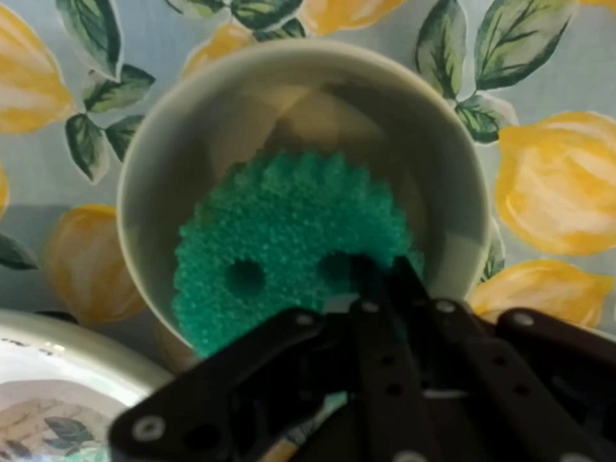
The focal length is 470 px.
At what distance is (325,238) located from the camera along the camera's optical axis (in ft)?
0.518

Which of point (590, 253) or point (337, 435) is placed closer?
point (337, 435)

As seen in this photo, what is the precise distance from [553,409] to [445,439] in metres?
0.019

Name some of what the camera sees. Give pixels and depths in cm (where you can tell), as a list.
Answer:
- cream bowl [443,167]
- green sponge [287,234]: 15.7 cm

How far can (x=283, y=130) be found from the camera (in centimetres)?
22.1

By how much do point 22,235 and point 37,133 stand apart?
6.4 cm

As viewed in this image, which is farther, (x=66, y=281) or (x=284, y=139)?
(x=66, y=281)

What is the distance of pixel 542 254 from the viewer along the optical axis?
25.6 cm

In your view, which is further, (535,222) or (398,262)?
(535,222)

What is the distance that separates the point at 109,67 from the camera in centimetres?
22.8

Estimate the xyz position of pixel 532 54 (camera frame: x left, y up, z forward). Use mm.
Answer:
(-102, 81, 216)

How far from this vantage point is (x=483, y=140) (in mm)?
233

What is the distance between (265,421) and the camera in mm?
107

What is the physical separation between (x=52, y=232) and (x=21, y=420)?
14.4 cm

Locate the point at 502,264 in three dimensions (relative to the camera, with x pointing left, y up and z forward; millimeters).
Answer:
(-106, -18, 260)

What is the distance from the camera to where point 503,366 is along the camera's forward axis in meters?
0.096

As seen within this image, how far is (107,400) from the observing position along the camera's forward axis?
0.301 meters
